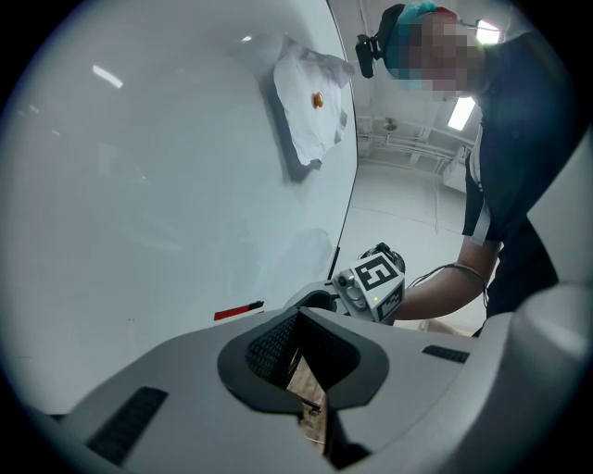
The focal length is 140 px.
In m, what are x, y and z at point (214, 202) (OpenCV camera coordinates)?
(-0.069, -0.031, 0.107)

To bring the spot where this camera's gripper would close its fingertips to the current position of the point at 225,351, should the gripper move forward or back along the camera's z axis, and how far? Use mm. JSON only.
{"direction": "back", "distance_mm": 63}

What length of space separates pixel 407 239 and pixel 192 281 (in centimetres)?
249.0

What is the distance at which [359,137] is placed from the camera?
1.79 metres

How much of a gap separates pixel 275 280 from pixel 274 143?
0.21 m

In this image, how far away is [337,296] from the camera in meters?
0.22

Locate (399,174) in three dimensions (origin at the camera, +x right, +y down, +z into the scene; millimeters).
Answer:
(1836, -1144, 2032)

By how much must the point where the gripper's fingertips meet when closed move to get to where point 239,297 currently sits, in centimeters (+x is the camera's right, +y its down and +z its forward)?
(-7.9, 2.1, 5.2)

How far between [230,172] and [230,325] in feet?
0.39

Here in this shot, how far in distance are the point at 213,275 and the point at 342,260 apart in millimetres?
2195

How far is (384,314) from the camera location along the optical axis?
0.567 ft

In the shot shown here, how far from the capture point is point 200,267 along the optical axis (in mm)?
108

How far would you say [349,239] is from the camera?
85.20 inches

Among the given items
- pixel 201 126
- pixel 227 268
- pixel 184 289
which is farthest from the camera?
pixel 227 268

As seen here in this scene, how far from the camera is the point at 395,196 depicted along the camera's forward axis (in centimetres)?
201.6

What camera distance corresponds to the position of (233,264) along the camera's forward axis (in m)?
0.14

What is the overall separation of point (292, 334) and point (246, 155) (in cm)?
16.0

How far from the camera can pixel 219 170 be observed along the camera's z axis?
0.10 metres

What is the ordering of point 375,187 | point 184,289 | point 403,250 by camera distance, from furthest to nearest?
1. point 375,187
2. point 403,250
3. point 184,289

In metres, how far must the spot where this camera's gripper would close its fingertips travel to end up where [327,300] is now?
0.13

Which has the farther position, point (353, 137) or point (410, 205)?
point (410, 205)

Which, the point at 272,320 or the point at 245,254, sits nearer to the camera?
the point at 272,320

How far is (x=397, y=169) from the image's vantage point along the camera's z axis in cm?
206.0

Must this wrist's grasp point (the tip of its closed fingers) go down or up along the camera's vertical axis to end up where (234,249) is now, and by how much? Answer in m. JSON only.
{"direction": "up", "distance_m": 0.042}

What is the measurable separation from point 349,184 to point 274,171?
649mm

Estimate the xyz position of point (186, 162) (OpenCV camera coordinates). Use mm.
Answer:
(-77, -54, 77)

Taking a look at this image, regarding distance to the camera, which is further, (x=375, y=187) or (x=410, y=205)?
(x=375, y=187)
